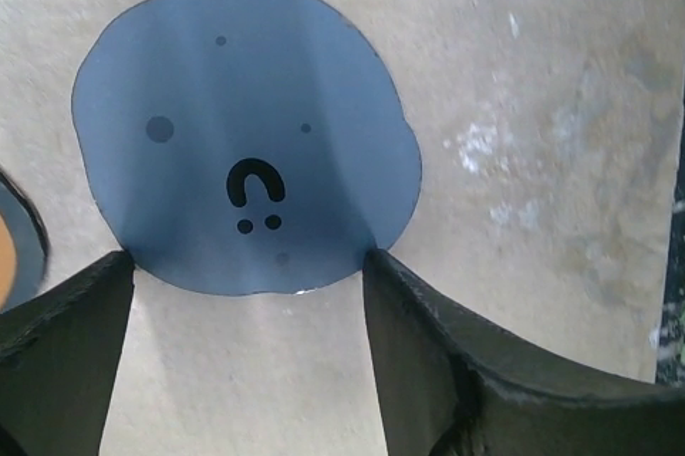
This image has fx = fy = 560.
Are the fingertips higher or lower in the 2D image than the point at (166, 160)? lower
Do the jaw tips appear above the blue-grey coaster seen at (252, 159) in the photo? no
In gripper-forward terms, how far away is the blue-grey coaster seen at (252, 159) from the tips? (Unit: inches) 0.6 inches
